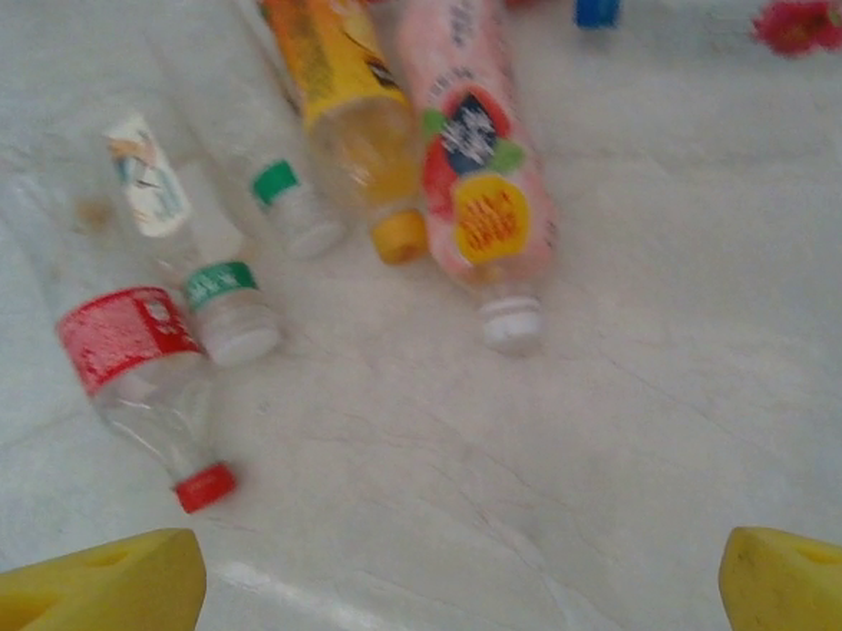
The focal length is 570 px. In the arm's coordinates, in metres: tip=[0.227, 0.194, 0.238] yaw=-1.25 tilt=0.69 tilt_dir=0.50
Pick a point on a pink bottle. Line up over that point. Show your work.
Pink bottle: at (481, 187)
Spot straight below the gripper: (518, 498)
Offset right in the picture ≈ -0.009 m
Offset up in the picture ≈ 0.146 m
Picture right, in the arm's axes = (cos(yaw), sin(yaw)) = (cos(-1.25), sin(-1.25)) = (0.315, -0.949)
Picture up, in the arm's axes = (-sin(yaw), cos(yaw)) = (0.949, 0.315)
Move = offset right × picture right + offset up × picture up = -0.009 × (0.315, -0.949) + 0.146 × (0.949, 0.315) = (0.136, 0.055) m
New position = tip + move = (0.227, 0.194) + (0.136, 0.055) = (0.363, 0.249) m
Distance to move = √(0.136² + 0.055²) = 0.147 m
Lined up before the move (within 0.02 m)? 0.147 ≥ 0.02, so no
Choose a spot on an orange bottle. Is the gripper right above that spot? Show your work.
Orange bottle: at (337, 65)
Spot straight below the gripper: (518, 498)
Offset right in the picture ≈ -0.086 m
Offset up in the picture ≈ 0.227 m
Picture right, in the arm's axes = (cos(yaw), sin(yaw)) = (cos(-1.25), sin(-1.25)) = (0.315, -0.949)
Picture up, in the arm's axes = (-sin(yaw), cos(yaw)) = (0.949, 0.315)
Move = offset right × picture right + offset up × picture up = -0.086 × (0.315, -0.949) + 0.227 × (0.949, 0.315) = (0.188, 0.153) m
New position = tip + move = (0.227, 0.194) + (0.188, 0.153) = (0.415, 0.347) m
Distance to move = √(0.188² + 0.153²) = 0.242 m
Lined up (within 0.02 m)? 0.242 ≥ 0.02, so no
